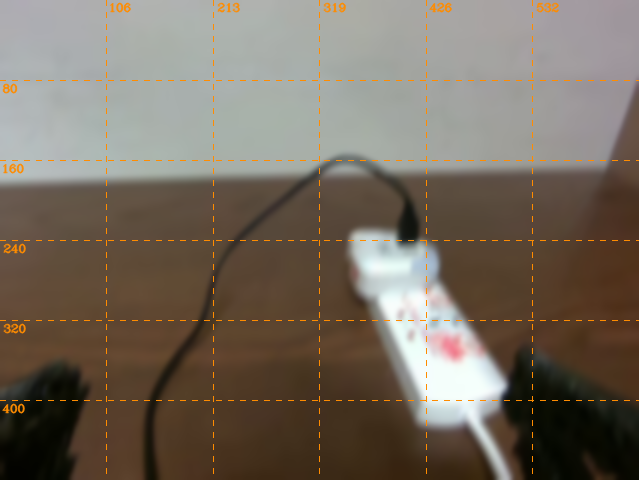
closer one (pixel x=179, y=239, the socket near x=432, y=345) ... the socket near x=432, y=345
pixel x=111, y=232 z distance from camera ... 47 centimetres
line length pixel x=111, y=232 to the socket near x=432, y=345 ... 36 centimetres
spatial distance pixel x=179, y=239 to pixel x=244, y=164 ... 19 centimetres
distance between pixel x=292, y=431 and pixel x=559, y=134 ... 62 centimetres
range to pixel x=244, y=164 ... 61 centimetres
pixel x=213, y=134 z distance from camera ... 58 centimetres
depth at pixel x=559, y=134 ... 68 centimetres
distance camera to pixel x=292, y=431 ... 27 centimetres
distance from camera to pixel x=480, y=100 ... 63 centimetres
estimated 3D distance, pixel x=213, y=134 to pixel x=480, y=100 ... 38 centimetres
